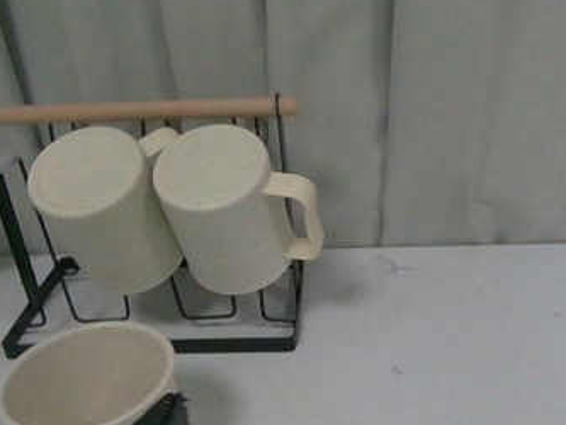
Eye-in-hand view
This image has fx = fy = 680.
* **the point at column 245, row 208 z distance from camera:** 42.3 cm.
* **the point at column 430, row 79 z distance from camera:** 52.0 cm.
* **the point at column 50, row 274 z distance from camera:** 58.7 cm.
* **the point at column 184, row 328 z distance from camera:** 53.4 cm.
* **the point at column 87, row 140 z distance from camera:** 45.7 cm.
* **the point at column 238, row 94 z distance from camera:** 54.1 cm.
* **true distance the point at column 238, row 94 to the point at column 245, row 208:** 14.9 cm.
* **distance camera to the point at column 498, row 342:** 49.3 cm.
